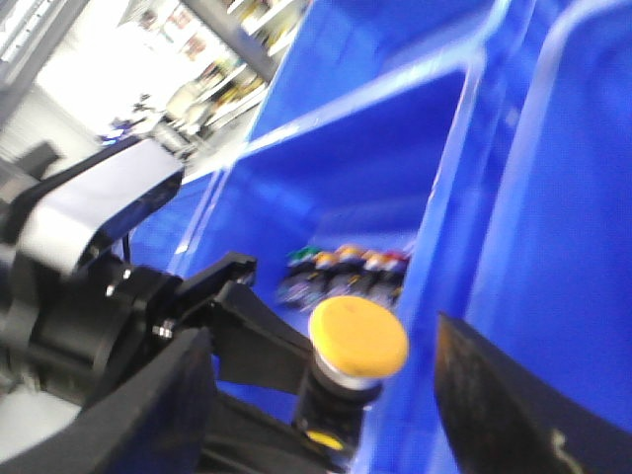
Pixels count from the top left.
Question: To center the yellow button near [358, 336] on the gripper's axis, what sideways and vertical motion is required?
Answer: 1.3 cm to the right / 2.2 cm down.

